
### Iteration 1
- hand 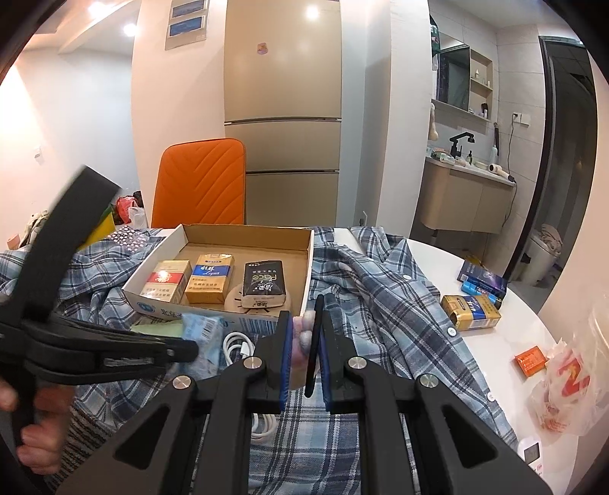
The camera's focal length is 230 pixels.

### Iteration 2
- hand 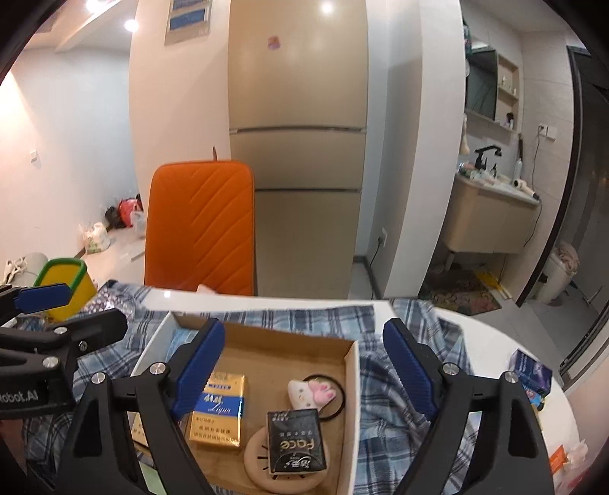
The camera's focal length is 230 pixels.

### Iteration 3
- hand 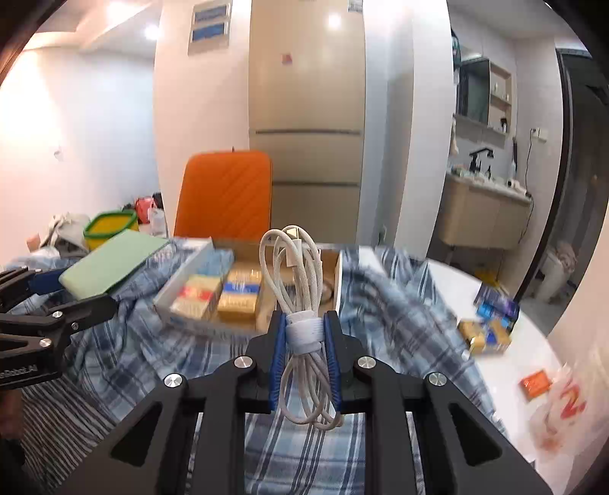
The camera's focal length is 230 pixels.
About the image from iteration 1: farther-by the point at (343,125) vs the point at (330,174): 335 mm
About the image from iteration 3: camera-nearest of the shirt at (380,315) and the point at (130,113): the shirt at (380,315)
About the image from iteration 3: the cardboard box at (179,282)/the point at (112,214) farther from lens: the point at (112,214)
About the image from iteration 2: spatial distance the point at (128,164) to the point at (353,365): 3387 mm
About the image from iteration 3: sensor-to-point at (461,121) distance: 1171 mm
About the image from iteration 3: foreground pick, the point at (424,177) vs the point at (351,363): the point at (351,363)
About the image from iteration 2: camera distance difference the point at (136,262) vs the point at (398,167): 596 mm
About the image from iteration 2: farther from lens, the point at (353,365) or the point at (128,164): the point at (128,164)
